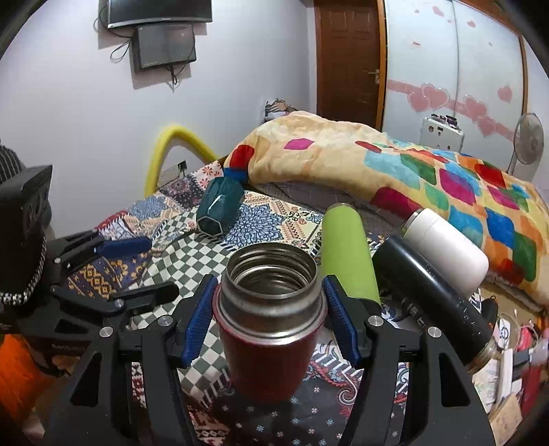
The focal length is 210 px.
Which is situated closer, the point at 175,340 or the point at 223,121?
the point at 175,340

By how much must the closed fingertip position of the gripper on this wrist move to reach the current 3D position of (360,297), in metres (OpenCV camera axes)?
(0.080, 0.026, 0.039)

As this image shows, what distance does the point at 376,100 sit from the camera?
196.3 cm

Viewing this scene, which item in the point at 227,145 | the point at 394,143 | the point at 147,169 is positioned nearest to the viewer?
the point at 394,143

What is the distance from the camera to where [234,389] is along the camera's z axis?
6.24 inches

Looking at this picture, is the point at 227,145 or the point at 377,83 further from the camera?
the point at 377,83

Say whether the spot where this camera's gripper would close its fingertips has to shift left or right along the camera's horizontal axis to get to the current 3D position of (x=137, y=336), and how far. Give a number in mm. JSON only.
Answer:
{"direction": "left", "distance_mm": 54}

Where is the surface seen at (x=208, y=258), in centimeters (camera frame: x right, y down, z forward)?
(-8.9, 4.6, 30.5)

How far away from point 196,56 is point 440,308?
1538mm

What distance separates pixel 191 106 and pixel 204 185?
2.794 ft

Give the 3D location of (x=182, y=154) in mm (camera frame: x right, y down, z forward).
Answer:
(-586, -491, 1294)

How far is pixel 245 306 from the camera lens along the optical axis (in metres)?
0.084

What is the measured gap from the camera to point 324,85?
2.241m

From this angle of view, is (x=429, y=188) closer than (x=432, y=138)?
Yes

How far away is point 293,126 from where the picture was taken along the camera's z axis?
2.543 feet

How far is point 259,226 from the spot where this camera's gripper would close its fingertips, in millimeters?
236

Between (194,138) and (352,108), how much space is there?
6.680 feet

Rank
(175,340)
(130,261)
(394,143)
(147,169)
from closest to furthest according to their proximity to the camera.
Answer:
(175,340), (130,261), (394,143), (147,169)

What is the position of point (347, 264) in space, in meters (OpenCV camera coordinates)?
(0.081, 0.038, 0.206)

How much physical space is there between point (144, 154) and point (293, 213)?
3.646 ft

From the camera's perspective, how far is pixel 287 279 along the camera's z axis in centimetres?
11.6

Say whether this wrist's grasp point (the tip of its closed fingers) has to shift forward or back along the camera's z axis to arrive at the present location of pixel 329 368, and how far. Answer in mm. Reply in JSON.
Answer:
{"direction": "forward", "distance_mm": 43}

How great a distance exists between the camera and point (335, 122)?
80.2cm

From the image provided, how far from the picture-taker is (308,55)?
6.720ft

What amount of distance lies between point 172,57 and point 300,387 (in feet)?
4.724

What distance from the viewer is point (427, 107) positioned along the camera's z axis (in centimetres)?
127.4

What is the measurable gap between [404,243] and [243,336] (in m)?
0.226
